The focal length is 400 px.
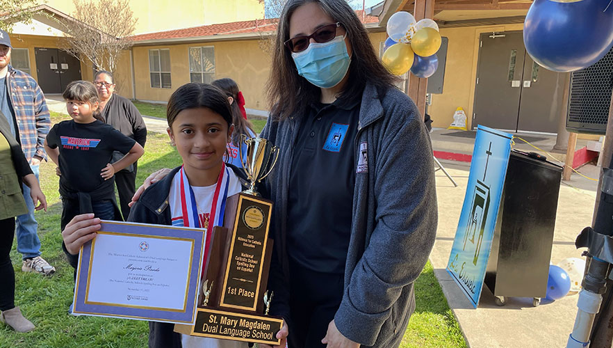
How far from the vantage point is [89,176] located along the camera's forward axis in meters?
3.41

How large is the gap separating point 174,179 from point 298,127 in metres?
0.55

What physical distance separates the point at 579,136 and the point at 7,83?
11.2m

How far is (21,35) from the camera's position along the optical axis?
19922 millimetres

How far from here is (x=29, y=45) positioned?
2139cm

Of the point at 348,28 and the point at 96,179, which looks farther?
the point at 96,179

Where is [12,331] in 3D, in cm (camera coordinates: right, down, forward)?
(-220, 118, 302)

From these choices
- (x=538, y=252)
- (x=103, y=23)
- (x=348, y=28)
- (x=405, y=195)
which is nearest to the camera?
(x=405, y=195)

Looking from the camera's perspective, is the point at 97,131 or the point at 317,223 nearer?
the point at 317,223

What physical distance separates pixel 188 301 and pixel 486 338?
2358 mm

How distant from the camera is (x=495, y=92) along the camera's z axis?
36.0 ft

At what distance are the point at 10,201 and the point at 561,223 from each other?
5783mm

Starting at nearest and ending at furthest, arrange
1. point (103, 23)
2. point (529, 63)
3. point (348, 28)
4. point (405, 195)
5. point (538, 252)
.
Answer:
point (405, 195) < point (348, 28) < point (538, 252) < point (529, 63) < point (103, 23)

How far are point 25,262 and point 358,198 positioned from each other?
407 centimetres

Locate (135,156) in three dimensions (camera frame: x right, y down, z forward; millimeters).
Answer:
(-1582, -158, 3734)

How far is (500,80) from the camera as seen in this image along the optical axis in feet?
35.7

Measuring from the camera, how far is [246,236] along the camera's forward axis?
1400 millimetres

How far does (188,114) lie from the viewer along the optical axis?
1596 millimetres

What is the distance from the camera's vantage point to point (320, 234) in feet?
4.83

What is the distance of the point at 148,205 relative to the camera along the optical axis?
1.54 meters

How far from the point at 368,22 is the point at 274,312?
13.5 m

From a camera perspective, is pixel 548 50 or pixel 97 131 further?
pixel 97 131

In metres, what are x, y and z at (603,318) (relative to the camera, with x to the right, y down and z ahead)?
(1.24, 0.60, 1.68)
